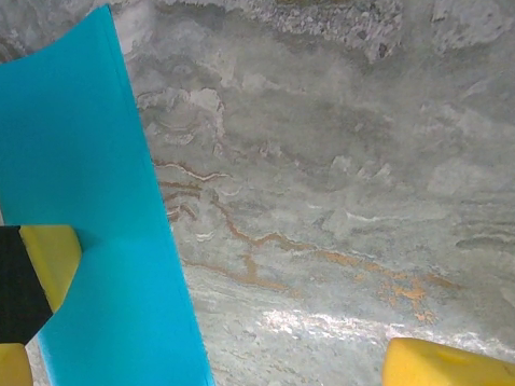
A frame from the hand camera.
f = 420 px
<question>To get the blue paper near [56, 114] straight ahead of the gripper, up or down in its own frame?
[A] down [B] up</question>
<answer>B</answer>
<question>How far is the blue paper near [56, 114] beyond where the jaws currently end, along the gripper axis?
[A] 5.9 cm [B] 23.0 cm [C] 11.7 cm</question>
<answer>C</answer>
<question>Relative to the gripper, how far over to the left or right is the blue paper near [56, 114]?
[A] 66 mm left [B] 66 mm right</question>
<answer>A</answer>
